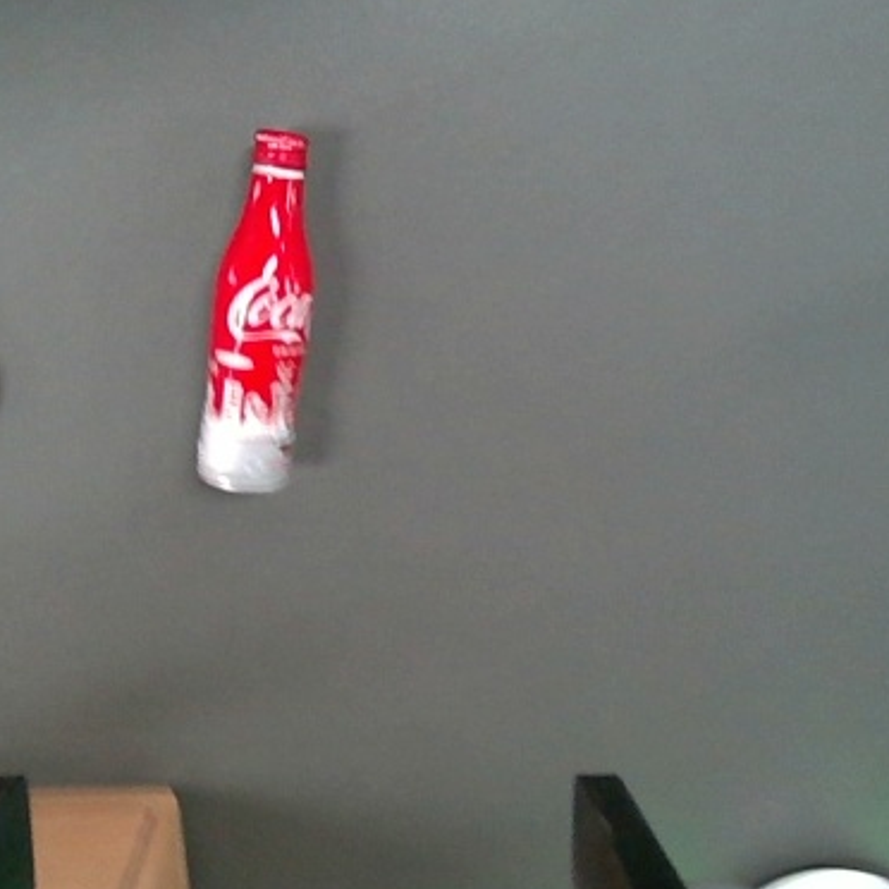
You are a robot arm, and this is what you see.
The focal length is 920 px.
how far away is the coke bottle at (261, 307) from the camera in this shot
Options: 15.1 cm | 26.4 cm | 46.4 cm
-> 46.4 cm
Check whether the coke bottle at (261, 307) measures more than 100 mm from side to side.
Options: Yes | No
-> No
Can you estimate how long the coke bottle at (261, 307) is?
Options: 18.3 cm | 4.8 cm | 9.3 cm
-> 18.3 cm
